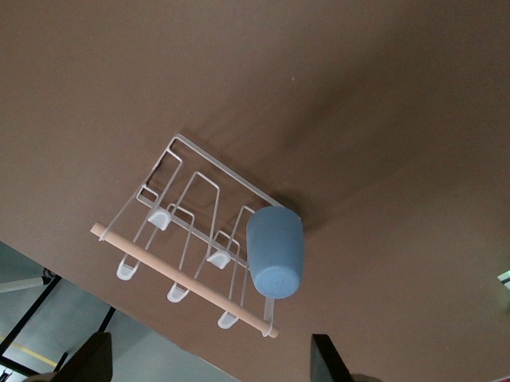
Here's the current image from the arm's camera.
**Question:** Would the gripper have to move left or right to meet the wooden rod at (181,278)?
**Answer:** left

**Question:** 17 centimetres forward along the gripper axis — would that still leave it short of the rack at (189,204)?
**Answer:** yes

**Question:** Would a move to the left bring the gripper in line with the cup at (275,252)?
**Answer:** no

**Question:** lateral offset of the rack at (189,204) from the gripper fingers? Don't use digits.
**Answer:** six centimetres left

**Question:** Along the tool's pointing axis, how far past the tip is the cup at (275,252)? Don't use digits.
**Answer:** twenty-three centimetres

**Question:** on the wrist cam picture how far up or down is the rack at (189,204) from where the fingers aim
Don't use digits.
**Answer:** four centimetres up

